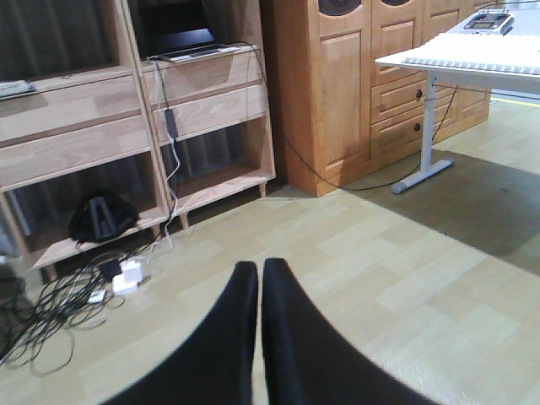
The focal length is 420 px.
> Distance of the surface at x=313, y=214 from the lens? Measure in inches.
78.2
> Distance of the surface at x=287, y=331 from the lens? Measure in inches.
3.3
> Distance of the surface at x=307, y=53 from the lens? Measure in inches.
71.6
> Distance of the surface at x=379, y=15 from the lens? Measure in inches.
78.1
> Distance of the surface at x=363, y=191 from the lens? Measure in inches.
84.3
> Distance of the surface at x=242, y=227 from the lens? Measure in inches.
76.8
